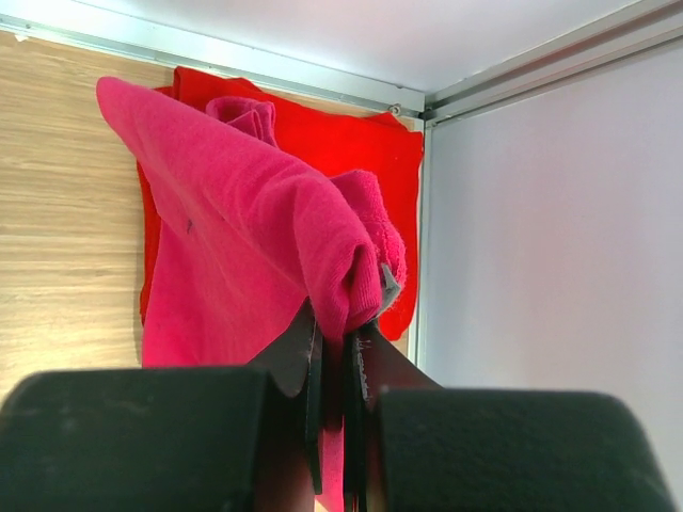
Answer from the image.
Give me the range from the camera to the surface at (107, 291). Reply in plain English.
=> About 305 mm.
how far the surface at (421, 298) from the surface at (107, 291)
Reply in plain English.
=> Roughly 326 mm.
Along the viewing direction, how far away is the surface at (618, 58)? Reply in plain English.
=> The camera is 313 mm from the surface at (618, 58).
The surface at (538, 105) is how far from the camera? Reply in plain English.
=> Somewhere near 377 mm.
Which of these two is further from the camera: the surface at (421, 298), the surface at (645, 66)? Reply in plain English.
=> The surface at (421, 298) is the more distant one.
